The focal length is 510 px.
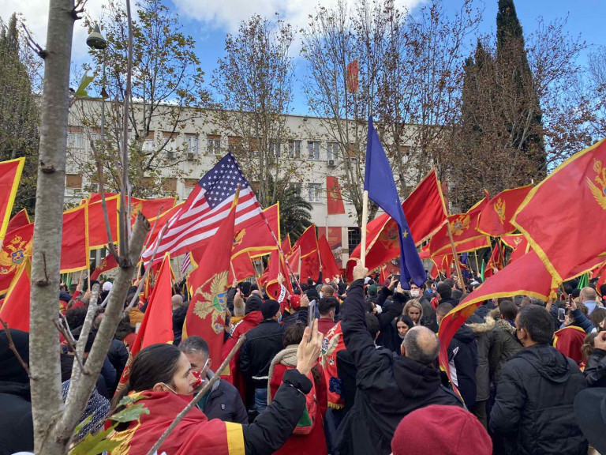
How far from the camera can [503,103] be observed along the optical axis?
78.9 ft

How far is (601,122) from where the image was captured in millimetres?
22406

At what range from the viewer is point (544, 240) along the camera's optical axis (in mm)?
4344

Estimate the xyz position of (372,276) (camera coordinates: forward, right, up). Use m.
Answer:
(21.88, 2.98, -2.10)

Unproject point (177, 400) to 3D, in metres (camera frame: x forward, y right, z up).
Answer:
(2.21, -0.54, -0.75)

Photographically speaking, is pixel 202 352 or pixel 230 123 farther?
pixel 230 123

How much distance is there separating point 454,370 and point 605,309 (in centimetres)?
142

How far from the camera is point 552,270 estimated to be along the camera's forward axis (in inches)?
163

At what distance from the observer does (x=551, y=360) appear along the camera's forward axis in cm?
331

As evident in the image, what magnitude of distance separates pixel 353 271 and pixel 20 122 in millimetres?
21964

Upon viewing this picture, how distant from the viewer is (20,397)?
251 centimetres

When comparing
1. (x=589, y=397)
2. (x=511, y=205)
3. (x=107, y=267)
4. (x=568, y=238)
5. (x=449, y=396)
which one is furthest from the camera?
(x=107, y=267)

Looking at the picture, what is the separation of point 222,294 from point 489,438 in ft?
11.5

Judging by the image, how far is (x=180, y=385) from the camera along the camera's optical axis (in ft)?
8.00

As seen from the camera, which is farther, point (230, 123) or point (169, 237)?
point (230, 123)

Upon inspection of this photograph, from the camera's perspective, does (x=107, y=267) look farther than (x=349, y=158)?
No

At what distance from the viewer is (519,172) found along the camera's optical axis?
2273cm

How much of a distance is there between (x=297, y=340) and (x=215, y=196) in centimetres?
281

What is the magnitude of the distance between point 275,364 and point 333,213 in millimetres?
38600

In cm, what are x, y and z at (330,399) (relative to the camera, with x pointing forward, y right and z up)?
(431, 23, -146)

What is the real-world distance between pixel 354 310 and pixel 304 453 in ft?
3.63

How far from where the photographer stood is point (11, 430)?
231cm

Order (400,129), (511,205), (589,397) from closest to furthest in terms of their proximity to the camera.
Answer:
1. (589,397)
2. (511,205)
3. (400,129)
